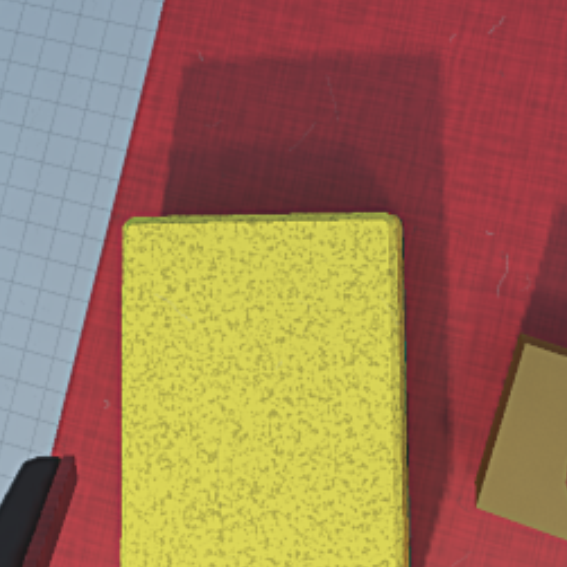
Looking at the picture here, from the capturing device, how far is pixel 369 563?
241mm

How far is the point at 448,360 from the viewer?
0.266m

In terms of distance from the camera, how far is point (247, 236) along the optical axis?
0.242 metres

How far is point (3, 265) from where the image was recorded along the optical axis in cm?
99.0

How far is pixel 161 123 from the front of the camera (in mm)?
278

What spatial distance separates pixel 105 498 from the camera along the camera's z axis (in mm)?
287

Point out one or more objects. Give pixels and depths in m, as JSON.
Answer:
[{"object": "block", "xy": [554, 430], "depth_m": 0.237}, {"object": "sponge", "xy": [265, 439], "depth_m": 0.244}]
